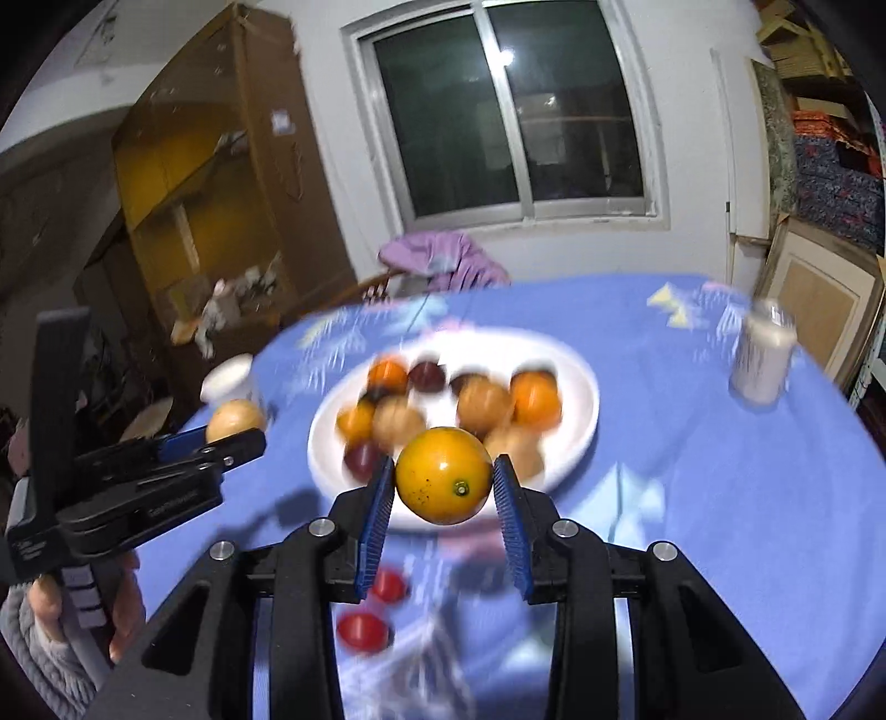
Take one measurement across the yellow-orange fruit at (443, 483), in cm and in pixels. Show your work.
Actual span ~ 3.7 cm
Endpoints: (443, 427), (443, 525)
Span in pixels = 525 - 427 = 98 px
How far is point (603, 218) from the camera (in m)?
1.167
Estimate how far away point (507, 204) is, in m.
1.311
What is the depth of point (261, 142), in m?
0.855
